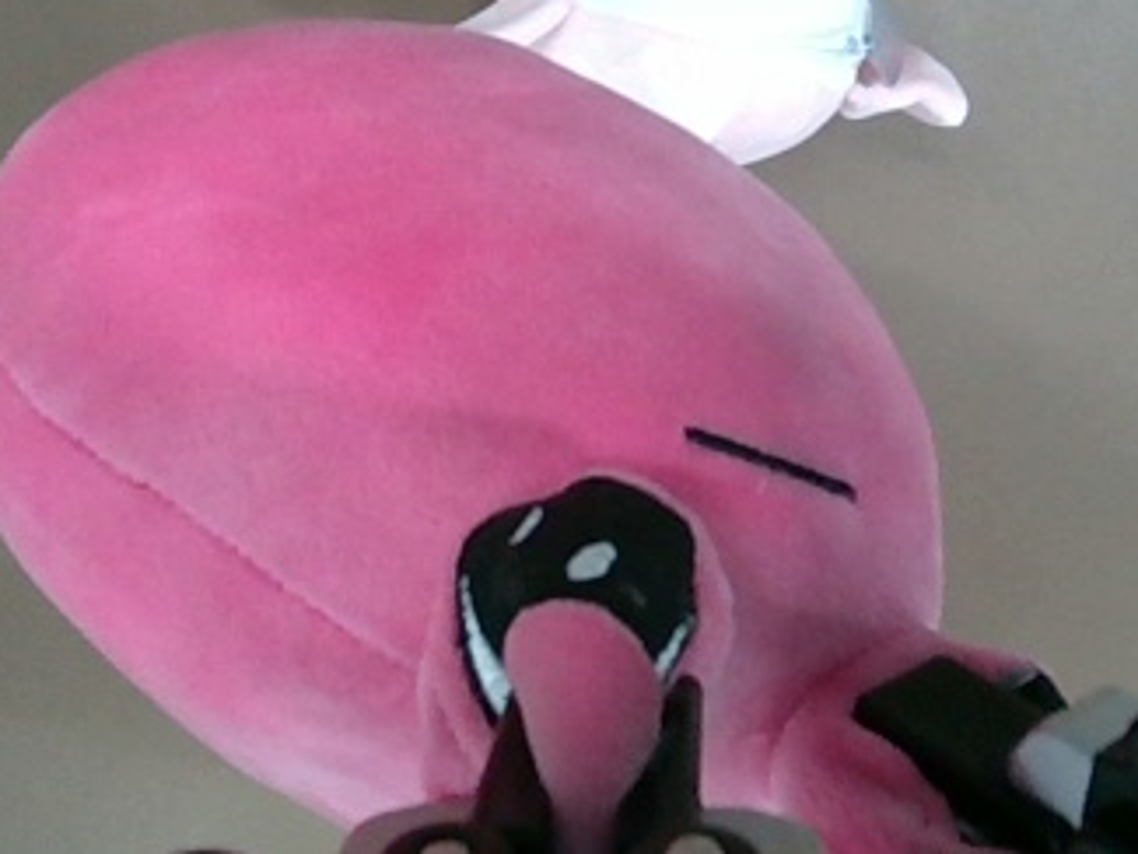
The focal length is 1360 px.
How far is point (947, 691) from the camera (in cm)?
18.5
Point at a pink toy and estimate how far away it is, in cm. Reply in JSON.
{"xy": [407, 390], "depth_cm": 18.4}
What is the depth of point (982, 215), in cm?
60.0
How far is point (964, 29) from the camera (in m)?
0.567
